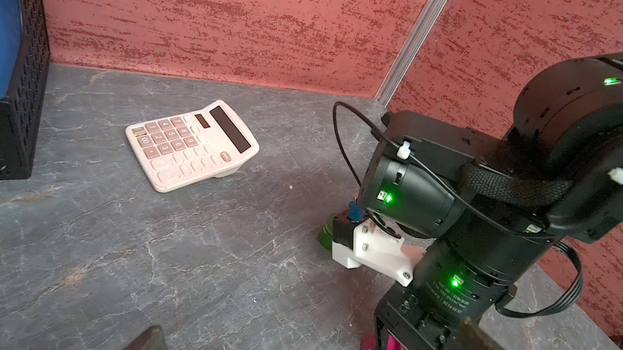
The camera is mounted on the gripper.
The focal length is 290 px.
The real width of the calculator at (188, 147) is roughly fifteen centimetres.
The calculator at (188, 147) lies at roughly thirty-nine centimetres from the camera.
